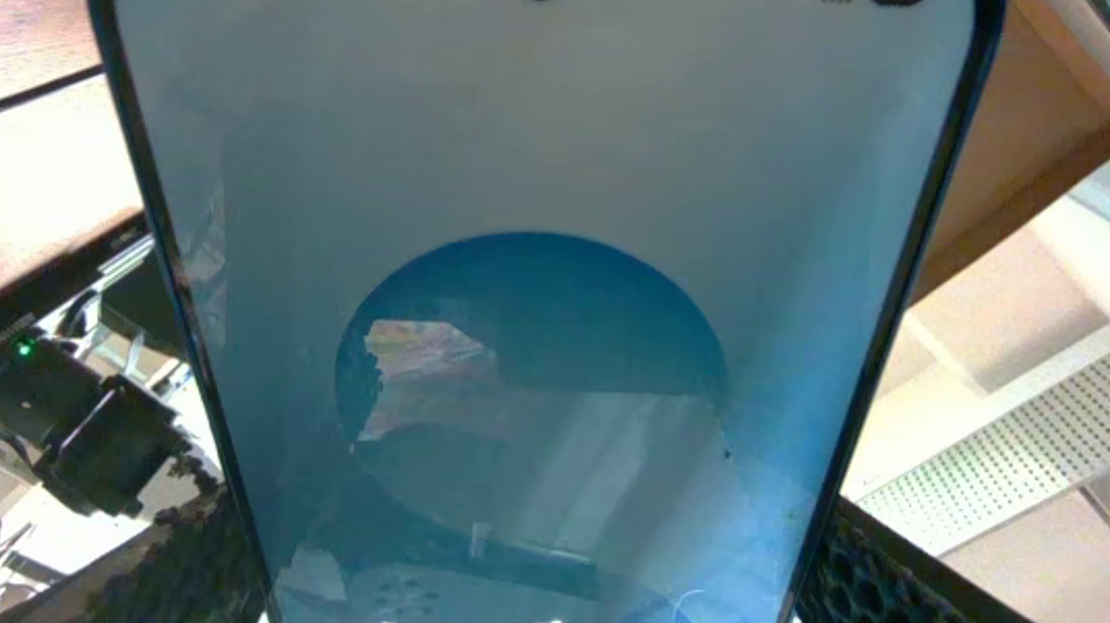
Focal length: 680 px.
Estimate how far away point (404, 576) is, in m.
0.089
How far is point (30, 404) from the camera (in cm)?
46.5
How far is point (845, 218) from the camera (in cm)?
6.4
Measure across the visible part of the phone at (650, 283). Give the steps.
Real span ≈ 7.5 cm
Opposite edges: (172, 283), (908, 283)
Span in the image = 908 - 172 = 736 px
